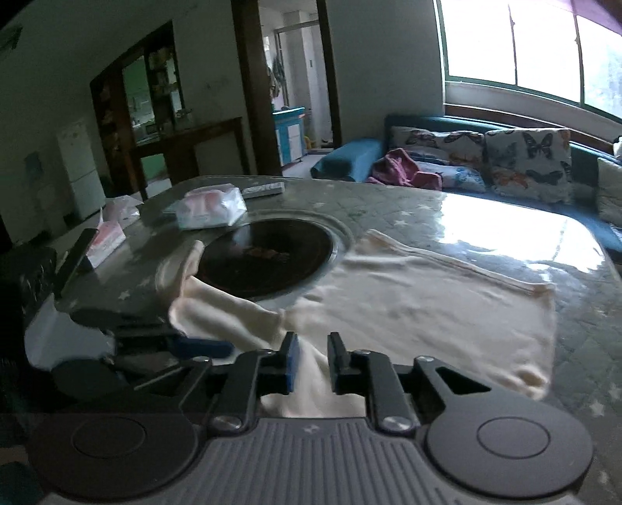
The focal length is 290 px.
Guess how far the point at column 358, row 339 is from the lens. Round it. Estimated at 27cm.
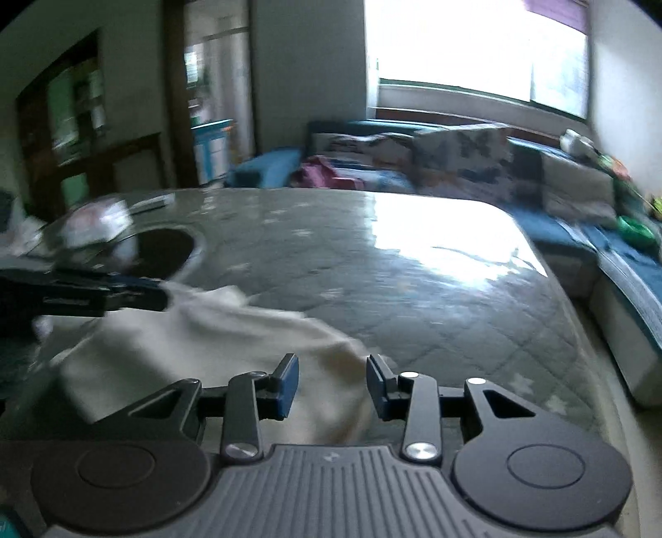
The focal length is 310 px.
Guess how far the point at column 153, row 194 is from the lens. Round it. Estimated at 70cm.
